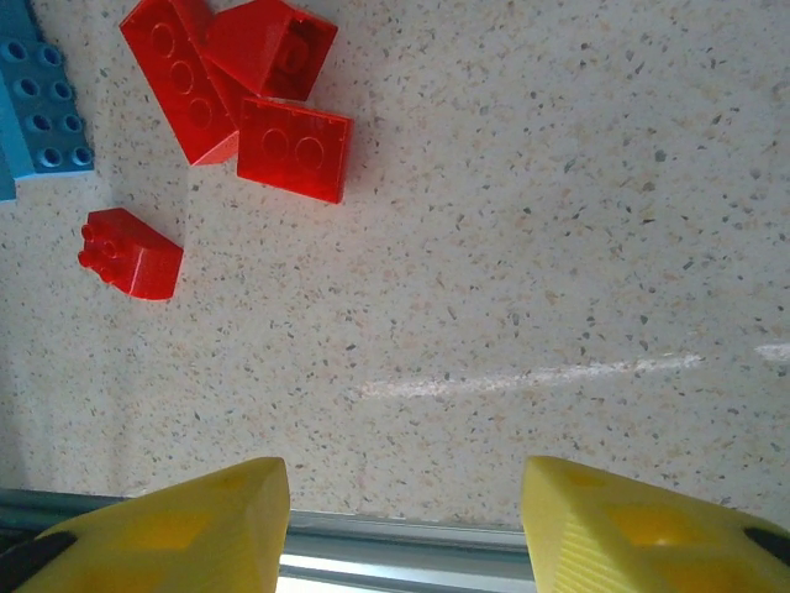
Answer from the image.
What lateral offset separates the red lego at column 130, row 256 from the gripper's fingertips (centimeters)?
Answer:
It's 13.8 centimeters left.
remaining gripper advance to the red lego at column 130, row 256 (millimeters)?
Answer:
Around 160 millimeters forward.
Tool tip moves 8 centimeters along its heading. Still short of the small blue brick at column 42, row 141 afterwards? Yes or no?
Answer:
yes
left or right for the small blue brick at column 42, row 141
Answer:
For the small blue brick at column 42, row 141, it's left.
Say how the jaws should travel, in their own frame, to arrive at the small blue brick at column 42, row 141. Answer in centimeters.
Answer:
It's 17.8 centimeters left, 3.8 centimeters up and 17.9 centimeters forward.
